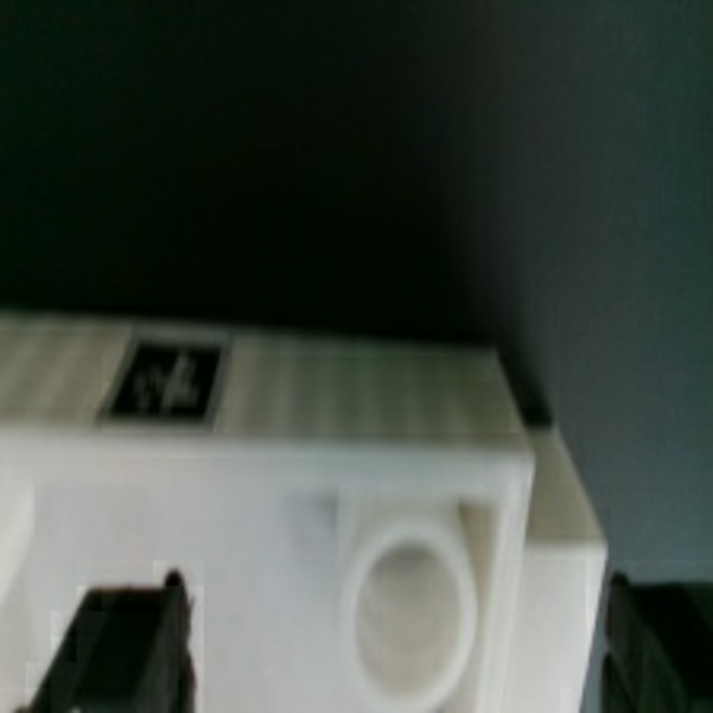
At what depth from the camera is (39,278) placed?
0.124 m

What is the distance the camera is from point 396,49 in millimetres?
116

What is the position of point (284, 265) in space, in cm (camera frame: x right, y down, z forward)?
(-1.9, -1.2, 12.7)

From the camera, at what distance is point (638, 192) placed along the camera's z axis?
12.6cm

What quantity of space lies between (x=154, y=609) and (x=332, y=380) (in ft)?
0.185

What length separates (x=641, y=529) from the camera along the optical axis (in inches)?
5.93

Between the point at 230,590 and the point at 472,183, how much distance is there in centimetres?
9.3

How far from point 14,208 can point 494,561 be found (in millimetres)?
124

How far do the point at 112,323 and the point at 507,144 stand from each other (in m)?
0.101

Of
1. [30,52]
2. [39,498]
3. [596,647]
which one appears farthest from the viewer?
[596,647]

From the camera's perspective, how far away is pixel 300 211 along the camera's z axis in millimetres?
124

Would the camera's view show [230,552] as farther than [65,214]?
Yes

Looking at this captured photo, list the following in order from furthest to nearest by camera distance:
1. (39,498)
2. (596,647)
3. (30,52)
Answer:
(596,647), (39,498), (30,52)

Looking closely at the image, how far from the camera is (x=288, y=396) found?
119mm

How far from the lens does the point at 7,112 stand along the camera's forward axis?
11.5cm

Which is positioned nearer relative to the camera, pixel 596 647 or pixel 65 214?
pixel 65 214

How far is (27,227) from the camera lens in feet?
0.398

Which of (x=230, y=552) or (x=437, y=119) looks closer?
(x=437, y=119)

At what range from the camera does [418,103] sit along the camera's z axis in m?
0.119

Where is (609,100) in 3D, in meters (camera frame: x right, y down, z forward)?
(0.059, -0.034, 0.120)

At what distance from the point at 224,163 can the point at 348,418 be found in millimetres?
45

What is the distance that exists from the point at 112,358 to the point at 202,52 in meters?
0.046

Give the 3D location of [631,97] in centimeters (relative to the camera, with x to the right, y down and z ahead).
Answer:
(6.4, -3.4, 12.0)
